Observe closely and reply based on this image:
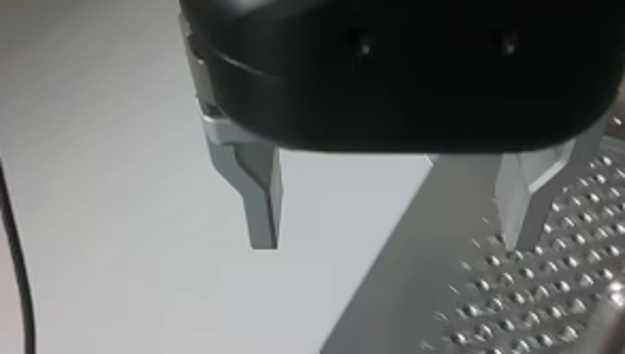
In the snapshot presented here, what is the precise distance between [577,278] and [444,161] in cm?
11.8

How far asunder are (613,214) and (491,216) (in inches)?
3.00

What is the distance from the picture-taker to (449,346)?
33.2 centimetres

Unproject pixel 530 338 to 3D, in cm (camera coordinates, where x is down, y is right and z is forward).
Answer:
(8.5, 11.5, 33.4)

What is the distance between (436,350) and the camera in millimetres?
330

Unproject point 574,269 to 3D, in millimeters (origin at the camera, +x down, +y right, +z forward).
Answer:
(54, 151, 366)

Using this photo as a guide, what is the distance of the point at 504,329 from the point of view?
1.126ft

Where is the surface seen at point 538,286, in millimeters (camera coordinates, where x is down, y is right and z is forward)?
(62, 127, 358)

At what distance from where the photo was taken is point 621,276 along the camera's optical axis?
362 millimetres

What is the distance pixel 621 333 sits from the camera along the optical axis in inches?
6.72

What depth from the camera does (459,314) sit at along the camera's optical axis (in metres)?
0.348

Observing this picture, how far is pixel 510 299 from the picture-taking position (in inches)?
13.97

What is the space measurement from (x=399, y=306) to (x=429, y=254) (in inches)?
1.63

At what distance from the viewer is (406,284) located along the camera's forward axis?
0.362m

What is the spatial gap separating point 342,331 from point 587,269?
14.8 cm

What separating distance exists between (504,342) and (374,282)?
0.077 metres

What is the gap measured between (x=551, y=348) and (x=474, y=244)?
0.254ft

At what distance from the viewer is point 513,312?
0.345m
